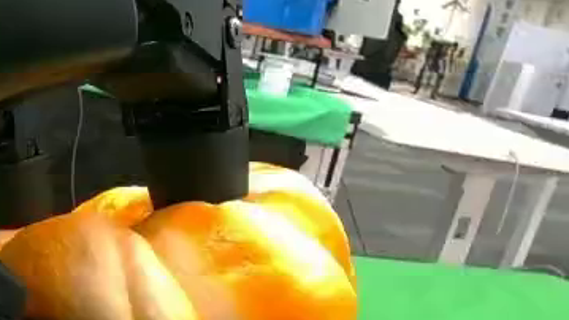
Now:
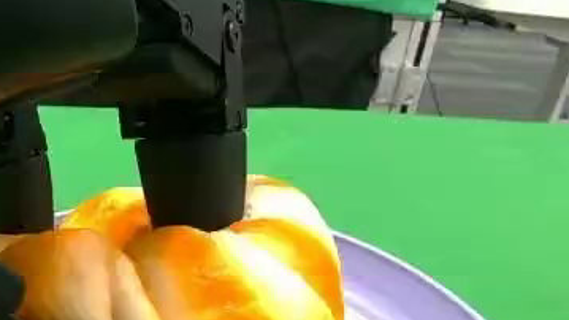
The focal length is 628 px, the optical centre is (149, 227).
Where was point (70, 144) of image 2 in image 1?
out of view
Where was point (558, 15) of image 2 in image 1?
[448, 148]
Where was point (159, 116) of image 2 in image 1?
on the gripper
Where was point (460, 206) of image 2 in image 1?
out of view
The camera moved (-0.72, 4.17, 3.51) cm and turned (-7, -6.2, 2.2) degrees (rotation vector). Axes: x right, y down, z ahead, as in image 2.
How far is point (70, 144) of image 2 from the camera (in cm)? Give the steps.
Match in image 1: out of view, so can't triangulate
Depth ≈ 40.2 cm
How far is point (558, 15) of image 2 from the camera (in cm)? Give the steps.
Match in image 1: (448, 148)
Lens distortion: too large to triangulate
Depth ≈ 100.8 cm
